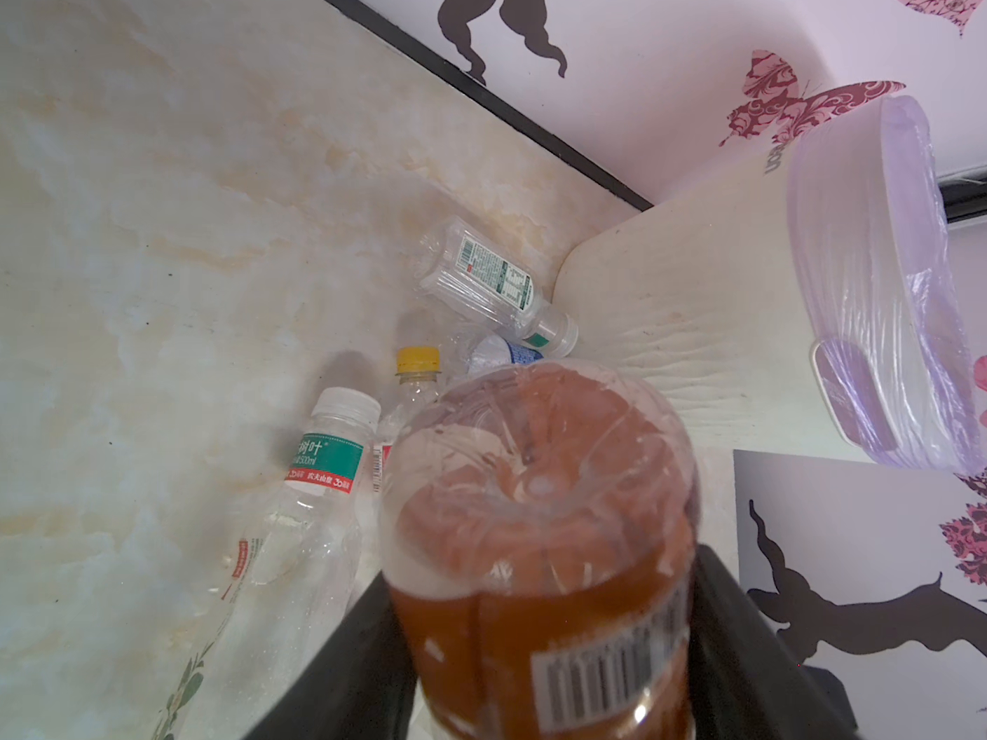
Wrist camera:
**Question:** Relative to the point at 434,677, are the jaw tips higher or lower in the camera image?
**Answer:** In the camera image, the jaw tips appear higher than the point at 434,677.

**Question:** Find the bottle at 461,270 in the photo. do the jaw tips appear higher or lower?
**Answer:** In the photo, the jaw tips appear lower than the bottle at 461,270.

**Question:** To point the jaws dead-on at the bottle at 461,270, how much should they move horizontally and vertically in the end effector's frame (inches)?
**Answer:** The gripper should go 2.3 inches left and 1.7 inches down.

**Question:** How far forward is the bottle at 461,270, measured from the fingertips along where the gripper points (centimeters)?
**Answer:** 26.3 centimeters or so.

